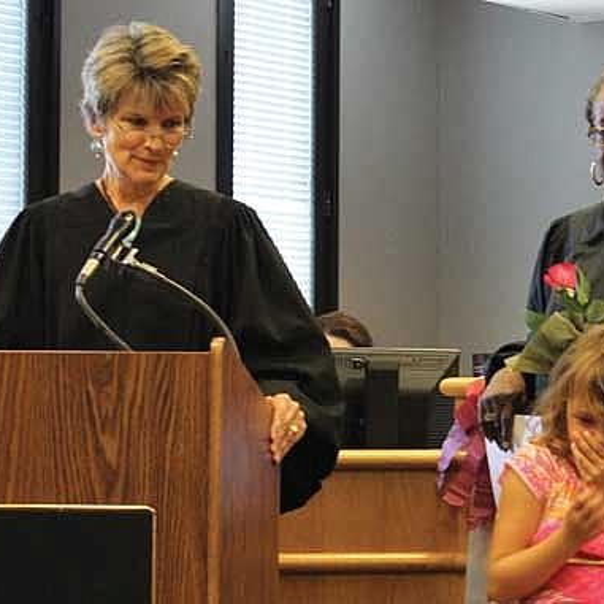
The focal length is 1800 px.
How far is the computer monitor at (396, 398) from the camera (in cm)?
451.6
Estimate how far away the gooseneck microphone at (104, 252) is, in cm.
240.8
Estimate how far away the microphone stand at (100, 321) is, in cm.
229.9
